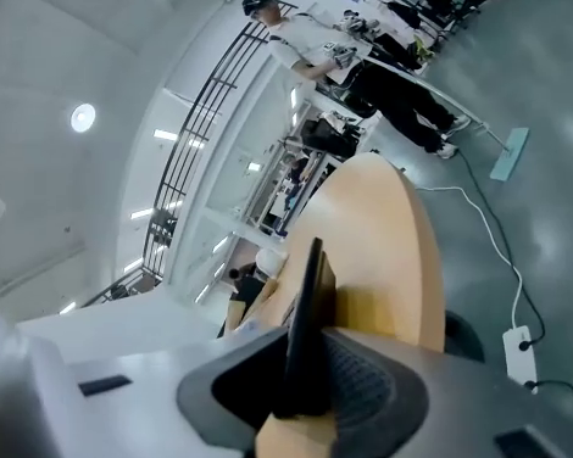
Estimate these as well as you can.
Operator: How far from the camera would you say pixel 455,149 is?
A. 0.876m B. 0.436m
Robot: A. 0.876m
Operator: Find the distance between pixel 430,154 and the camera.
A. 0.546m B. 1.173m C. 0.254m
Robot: B. 1.173m
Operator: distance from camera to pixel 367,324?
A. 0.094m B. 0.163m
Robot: A. 0.094m
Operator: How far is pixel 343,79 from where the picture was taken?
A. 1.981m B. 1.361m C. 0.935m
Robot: C. 0.935m
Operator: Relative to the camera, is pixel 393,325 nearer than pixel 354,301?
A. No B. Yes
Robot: B. Yes
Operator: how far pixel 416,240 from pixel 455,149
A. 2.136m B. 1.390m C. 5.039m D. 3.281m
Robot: B. 1.390m
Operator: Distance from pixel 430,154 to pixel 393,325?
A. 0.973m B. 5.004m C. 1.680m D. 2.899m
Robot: C. 1.680m
